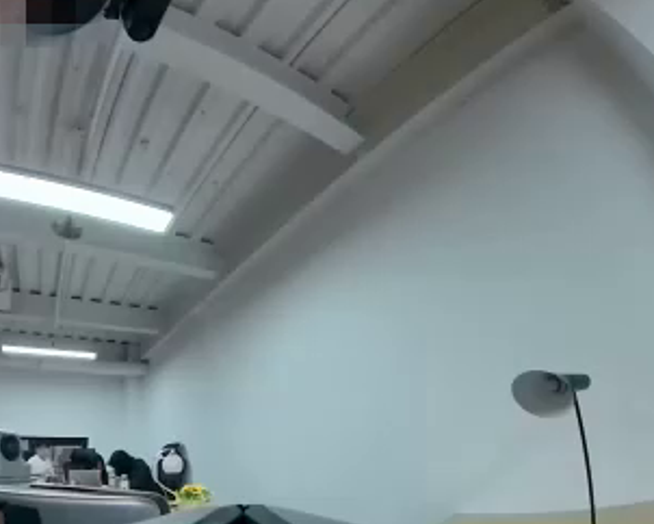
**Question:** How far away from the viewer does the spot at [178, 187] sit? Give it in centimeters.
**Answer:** 242.3

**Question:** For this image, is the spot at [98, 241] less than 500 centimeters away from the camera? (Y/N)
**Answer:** Y

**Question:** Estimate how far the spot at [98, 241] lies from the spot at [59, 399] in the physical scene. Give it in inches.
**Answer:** 120.1

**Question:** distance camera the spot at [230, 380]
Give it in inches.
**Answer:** 105.0

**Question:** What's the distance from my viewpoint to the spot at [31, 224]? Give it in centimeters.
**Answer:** 182.4

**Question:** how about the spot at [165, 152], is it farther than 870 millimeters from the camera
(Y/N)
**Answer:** Y

